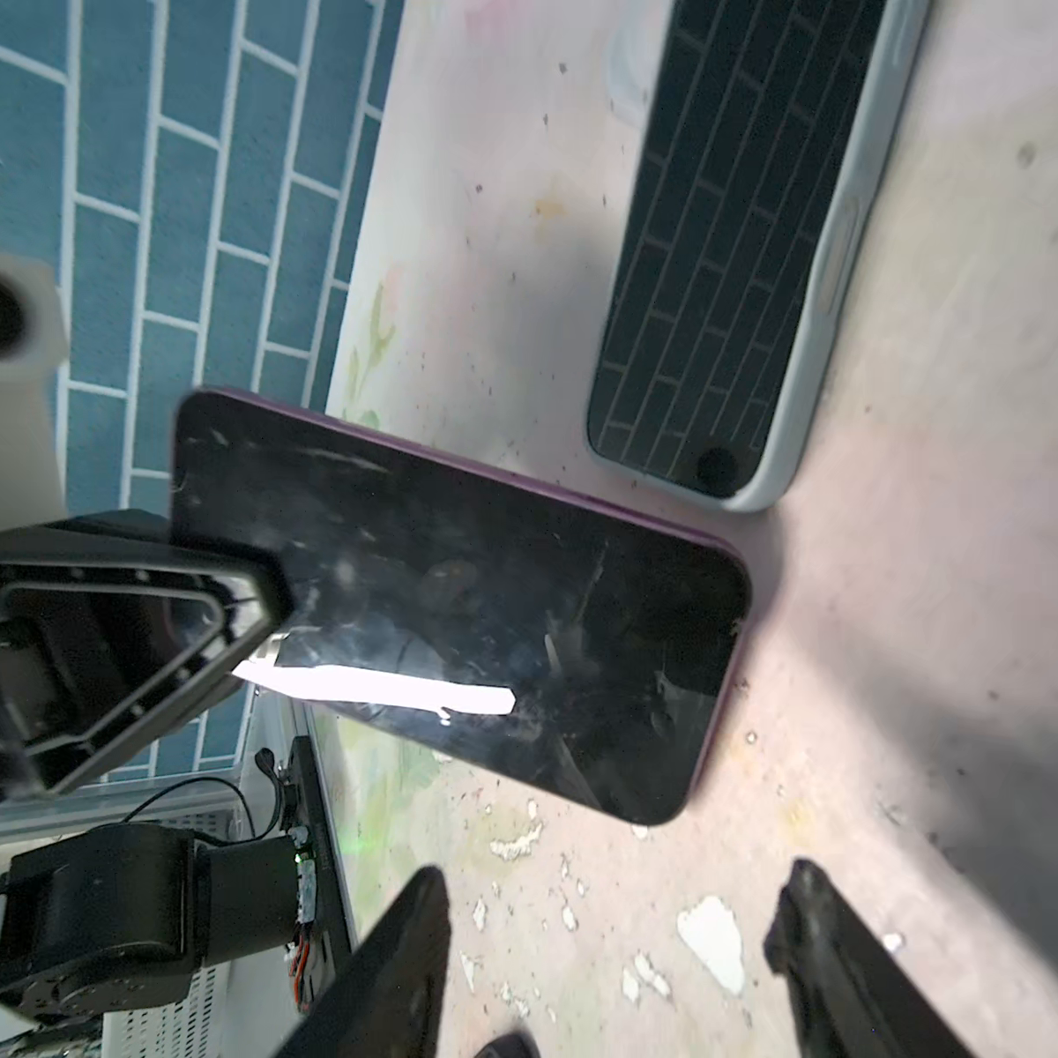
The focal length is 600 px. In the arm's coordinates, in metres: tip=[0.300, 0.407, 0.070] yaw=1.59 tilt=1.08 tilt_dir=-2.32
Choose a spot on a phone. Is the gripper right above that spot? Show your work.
Phone: pixel (481, 585)
Spot straight below the gripper: (798, 839)
Error right in the image: about -0.044 m
Error up in the image: about 0.051 m
Image right, in the arm's axes = (cos(yaw), sin(yaw)) = (cos(1.59), sin(1.59)) = (-0.019, 1.000)
Image up, in the arm's axes = (-sin(yaw), cos(yaw)) = (-1.000, -0.019)
Move = error right * image right + error up * image up = -0.044 * (-0.019, 1.000) + 0.051 * (-1.000, -0.019) = (-0.050, -0.045) m
Target = tip + move = (0.300, 0.407) + (-0.050, -0.045) = (0.250, 0.362) m
Distance to move = sqrt((-0.050)^2 + (-0.045)^2) = 0.067 m
Lined up (within 0.02 m)? 0.067 >= 0.02, so no
